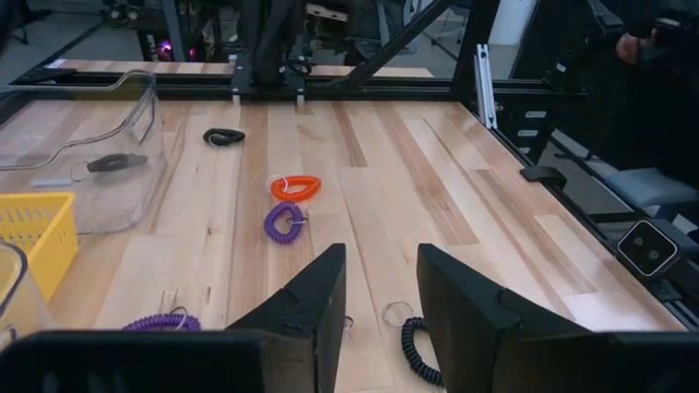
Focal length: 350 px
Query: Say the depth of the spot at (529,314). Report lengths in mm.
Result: The spot at (529,314) sits about 64 millimetres away.
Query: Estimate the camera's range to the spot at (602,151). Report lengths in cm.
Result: The camera is 219.3 centimetres from the spot at (602,151).
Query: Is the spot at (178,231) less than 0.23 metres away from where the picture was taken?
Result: No.
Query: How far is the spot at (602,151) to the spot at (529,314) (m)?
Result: Just about 2.646 metres.
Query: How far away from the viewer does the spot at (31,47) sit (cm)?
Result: It's roughly 295.6 centimetres from the lens.
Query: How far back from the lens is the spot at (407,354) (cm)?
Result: Approximately 27.2 centimetres.
